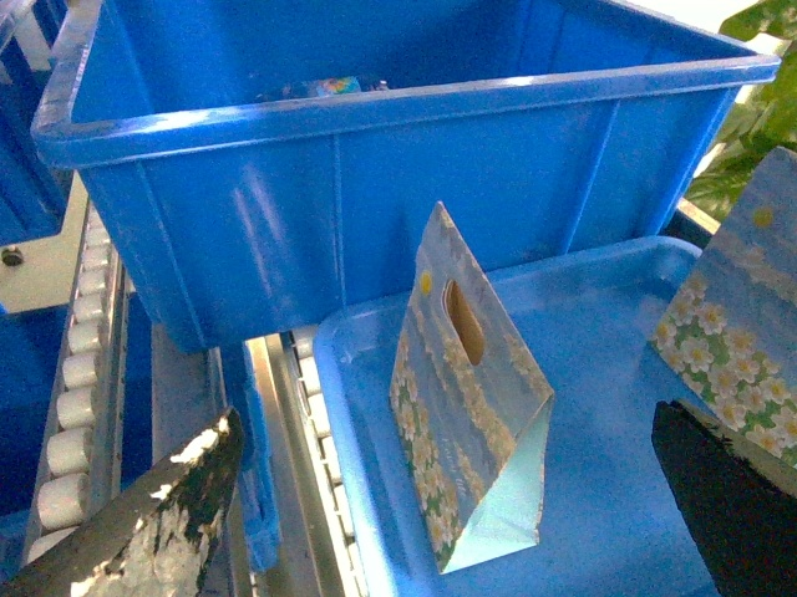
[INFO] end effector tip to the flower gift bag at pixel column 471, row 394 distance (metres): 0.112
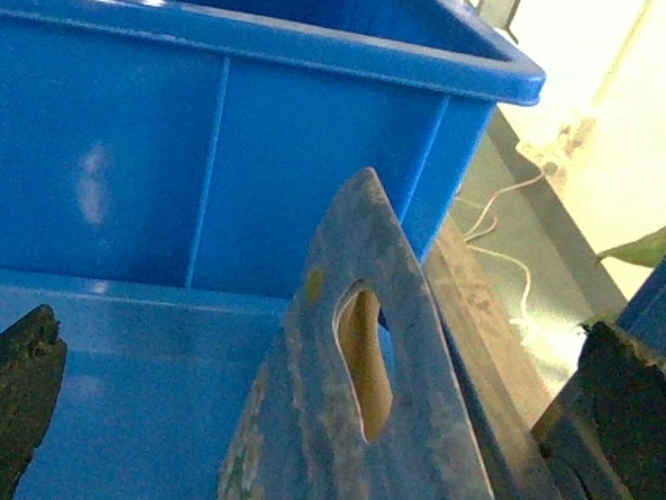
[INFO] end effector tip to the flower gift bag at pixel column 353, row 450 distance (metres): 0.065
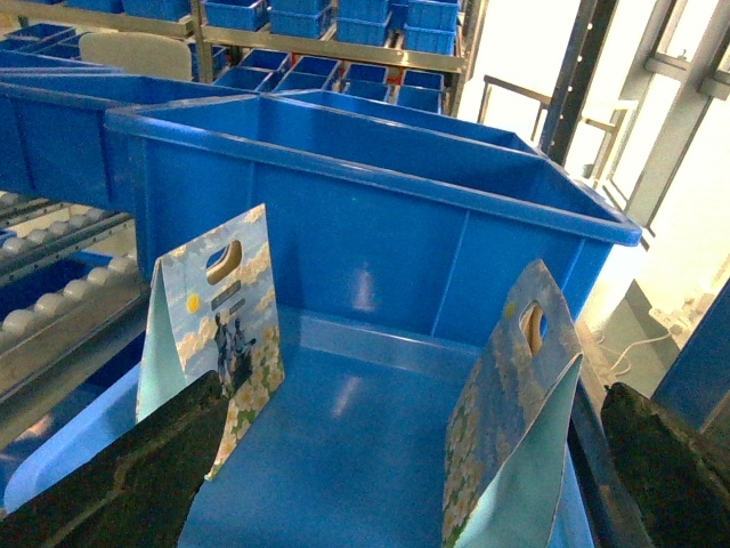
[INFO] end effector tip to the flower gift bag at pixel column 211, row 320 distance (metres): 0.212
